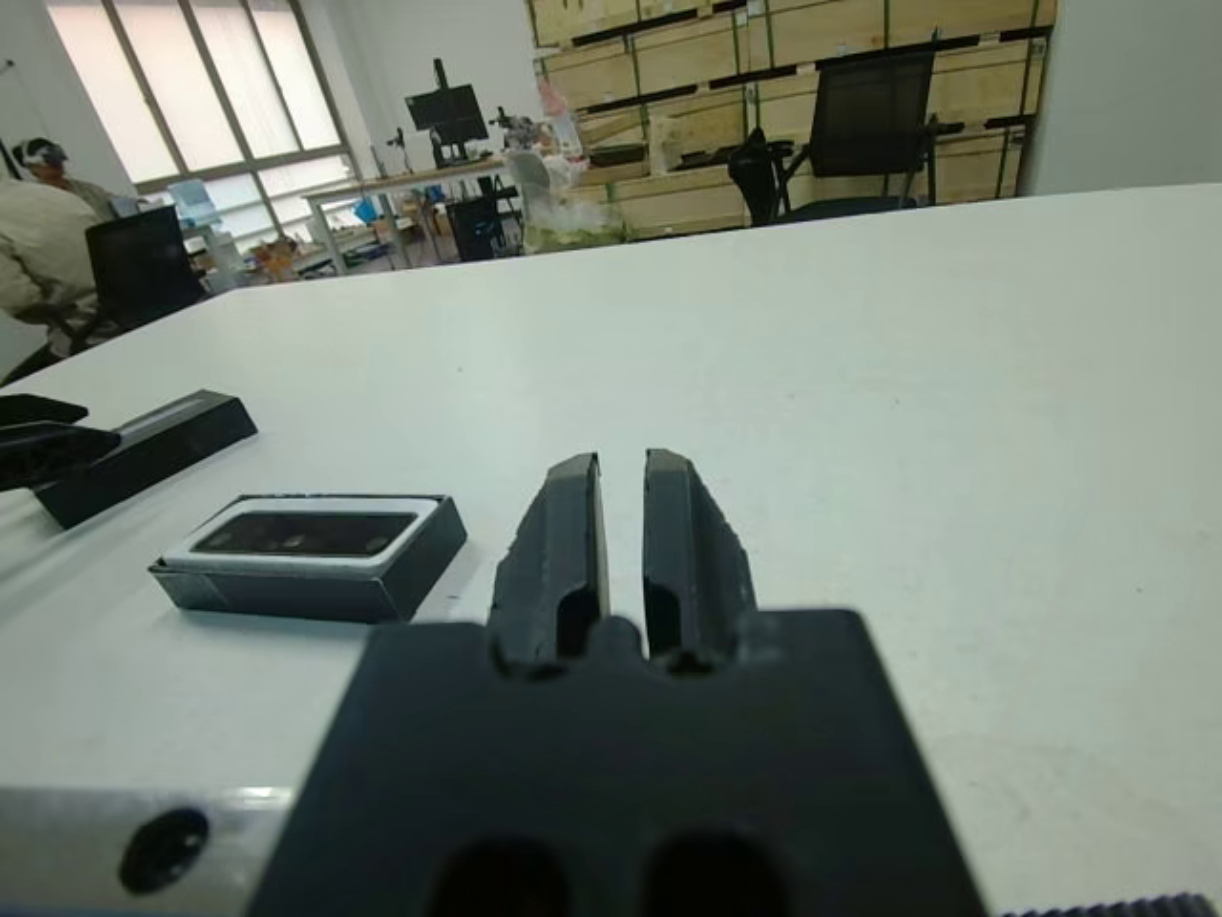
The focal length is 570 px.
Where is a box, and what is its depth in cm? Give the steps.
Location: (306, 556)
Edge pixels: (157, 558), (453, 558)
Size in pixels = 453 - 157 = 296 px
True size: about 11.2 cm
Depth = focal length * true size / size in pixels = 570 * 11.2 / 296 = 21.6 cm
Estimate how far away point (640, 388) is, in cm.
33.4
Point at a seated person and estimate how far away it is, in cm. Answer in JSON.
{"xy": [50, 211], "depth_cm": 183.8}
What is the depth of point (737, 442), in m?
0.264
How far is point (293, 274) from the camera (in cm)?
345.8
